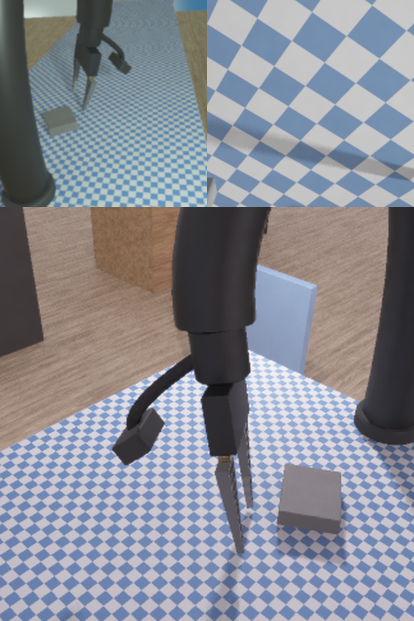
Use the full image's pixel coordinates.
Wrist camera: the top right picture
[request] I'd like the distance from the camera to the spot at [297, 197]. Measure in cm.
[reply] 16.2 cm
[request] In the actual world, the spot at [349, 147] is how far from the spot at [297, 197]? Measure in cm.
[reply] 4.4 cm
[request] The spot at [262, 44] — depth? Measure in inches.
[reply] 4.4 in
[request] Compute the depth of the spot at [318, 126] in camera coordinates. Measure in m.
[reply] 0.129 m
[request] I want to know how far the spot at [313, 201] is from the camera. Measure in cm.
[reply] 16.1 cm
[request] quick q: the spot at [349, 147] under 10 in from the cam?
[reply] Yes
